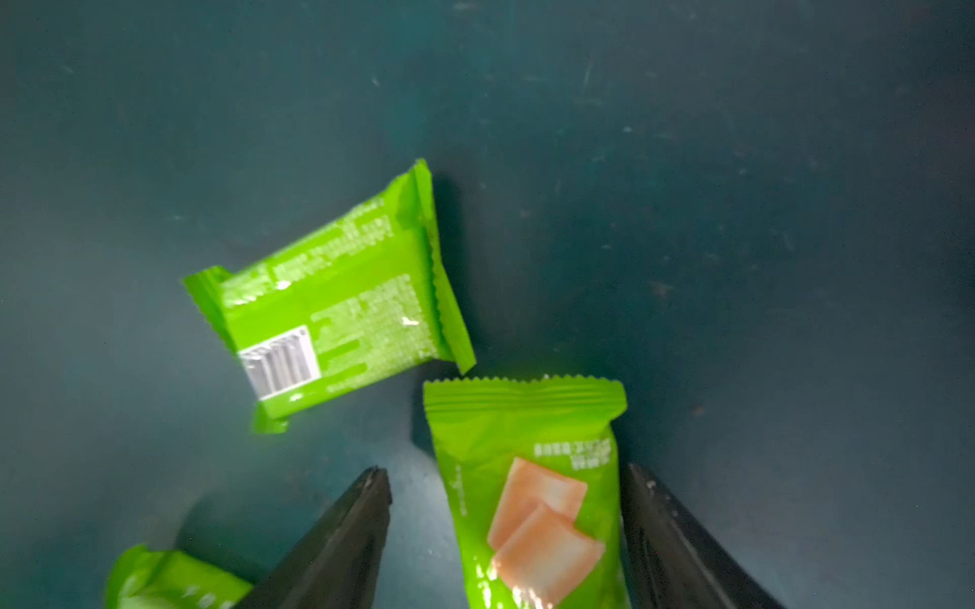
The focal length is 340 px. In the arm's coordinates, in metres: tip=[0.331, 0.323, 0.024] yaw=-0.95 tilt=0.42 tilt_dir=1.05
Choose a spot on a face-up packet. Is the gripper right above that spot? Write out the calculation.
Face-up packet: at (527, 501)
Spot straight below the gripper: (498, 491)
Error right in the picture ≈ 0.010 m
Error up in the picture ≈ 0.007 m, ignoring height (the point only appears below the landing spot because of the viewpoint)
Picture right, in the arm's axes = (cos(yaw), sin(yaw)) = (cos(-0.95), sin(-0.95)) = (0.582, -0.813)
Picture up, in the arm's axes = (-sin(yaw), cos(yaw)) = (0.813, 0.582)
Move = error right * picture right + error up * picture up = 0.010 * (0.582, -0.813) + 0.007 * (0.813, 0.582) = (0.012, -0.004) m
Goal = tip + move = (0.331, 0.323) + (0.012, -0.004) = (0.343, 0.319) m
Length of the move = sqrt(0.012^2 + (-0.004)^2) = 0.013 m
Lined up (within 0.02 m)? 0.013 < 0.02, so yes
